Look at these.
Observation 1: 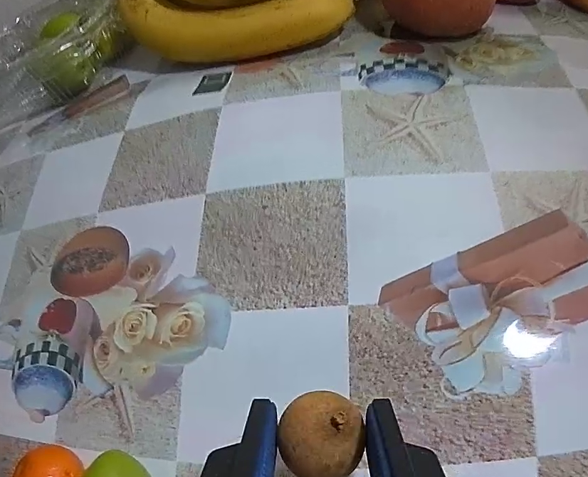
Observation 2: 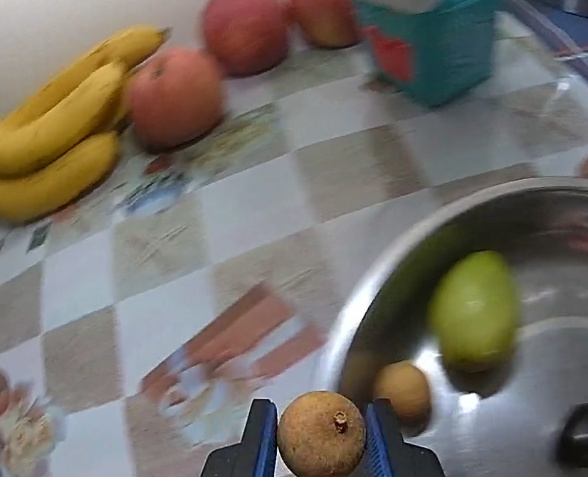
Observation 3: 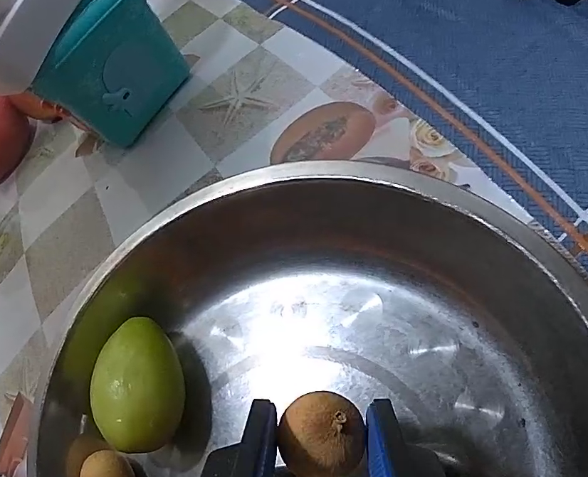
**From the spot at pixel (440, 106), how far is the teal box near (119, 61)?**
roughly 16.6 centimeters

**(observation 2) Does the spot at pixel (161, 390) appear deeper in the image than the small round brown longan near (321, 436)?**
yes

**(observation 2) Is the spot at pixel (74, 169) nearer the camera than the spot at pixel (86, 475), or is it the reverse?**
the spot at pixel (86, 475)

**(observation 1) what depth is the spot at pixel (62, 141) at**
roughly 27.0 centimeters

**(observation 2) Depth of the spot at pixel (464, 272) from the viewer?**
roughly 17.2 centimeters

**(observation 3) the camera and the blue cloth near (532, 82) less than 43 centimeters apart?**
yes

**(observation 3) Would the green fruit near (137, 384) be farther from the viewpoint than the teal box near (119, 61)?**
no

